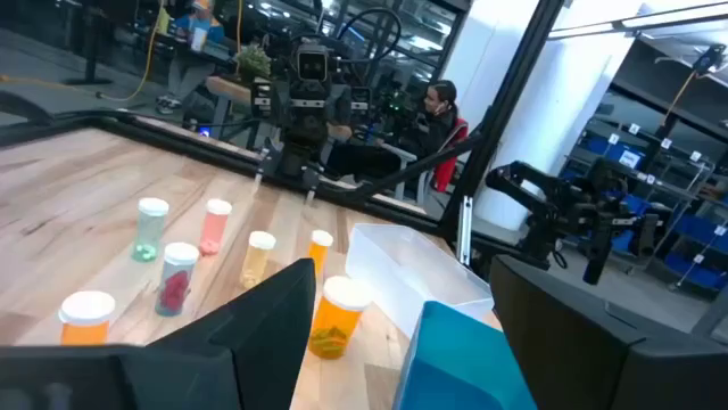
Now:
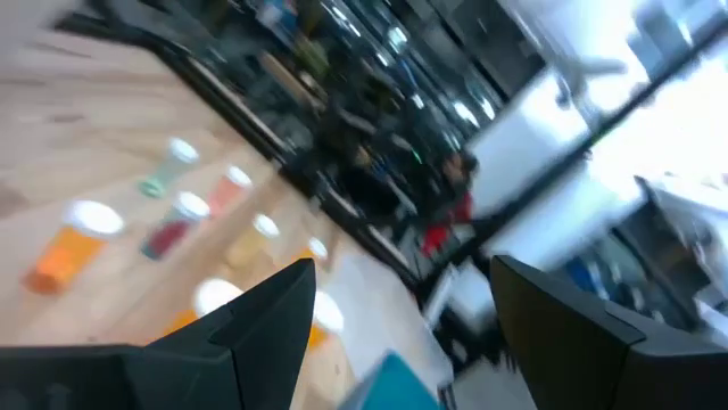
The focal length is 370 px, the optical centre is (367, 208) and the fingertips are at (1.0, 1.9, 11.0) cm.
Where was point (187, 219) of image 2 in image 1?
[183, 267]
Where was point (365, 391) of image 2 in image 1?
[414, 341]
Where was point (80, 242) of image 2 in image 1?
[84, 333]
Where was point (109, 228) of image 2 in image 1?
[106, 310]
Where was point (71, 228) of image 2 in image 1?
[68, 325]
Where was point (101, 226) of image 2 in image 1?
[96, 313]
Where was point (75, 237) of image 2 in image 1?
[79, 329]
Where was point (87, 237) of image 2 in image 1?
[89, 325]
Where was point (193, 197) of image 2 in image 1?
[178, 244]
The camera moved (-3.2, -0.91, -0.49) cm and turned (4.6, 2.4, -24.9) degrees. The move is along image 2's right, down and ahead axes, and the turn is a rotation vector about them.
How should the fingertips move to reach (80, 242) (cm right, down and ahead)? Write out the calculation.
In image 1: (84, 333)
Lens distortion: small
Without the rotation = (84, 333) rotated by (-4.6, -2.4, 24.9) degrees = (19, 228)
Shift in x = 19 - 80 = -61 px
Pixels from centre = 19 - 367 = -348 px
Depth = (focal length × move right - pixels from centre × move ahead) / shift = (370 × (-3.2) - (-348) × (-0.49)) / (-61) = (-1184 - 170.52) / (-61) = -1354.52 / (-61) = 22.2 cm
Right of the camera ≈ -17.5 cm
Down from the camera ≈ 2.0 cm
From the fingertips = (right, down, depth) - fingertips = (-17.5, 2.0, 22.2) - (1.0, 1.9, 11.0) = (-18.5, 0.1, 11.2) cm
Between the fingers? no
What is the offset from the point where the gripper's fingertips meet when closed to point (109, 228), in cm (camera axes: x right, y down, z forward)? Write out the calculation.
In image 1: (106, 310)
Lens distortion: small
Without the rotation = (106, 310) rotated by (-4.6, -2.4, 24.9) degrees = (52, 216)
Shift in x = 52 - 109 = -57 px
Pixels from centre = 52 - 367 = -315 px
Depth = (focal length × move right - pixels from centre × move ahead) / shift = (370 × (-3.2) - (-315) × (-0.49)) / (-57) = (-1184 - 154.35) / (-57) = -1338.35 / (-57) = 23.5 cm
Right of the camera ≈ -16.5 cm
Down from the camera ≈ 1.2 cm
From the fingertips = (right, down, depth) - fingertips = (-16.5, 1.2, 23.5) - (1.0, 1.9, 11.0) = (-17.5, -0.7, 12.5) cm
Between the fingers? no
